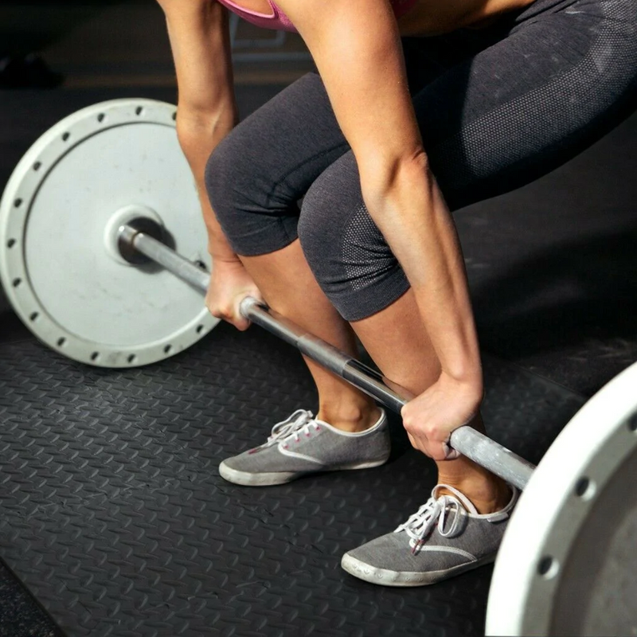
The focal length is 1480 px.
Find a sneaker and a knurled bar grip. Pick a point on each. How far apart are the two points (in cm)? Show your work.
Sneaker: at (431, 543), depth ≈ 194.7 cm
Knurled bar grip: at (340, 363), depth ≈ 197.6 cm
Gap in the image plane ≈ 26.5 cm
Depth gap = 197.6 − 194.7 = 2.9 cm
Distance = √(gap in the image plane² + depth gap²) = √(26.5² + 2.9²) = 26.7 cm
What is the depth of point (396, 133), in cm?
162.1
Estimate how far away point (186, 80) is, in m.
2.088
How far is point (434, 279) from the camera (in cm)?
167.1
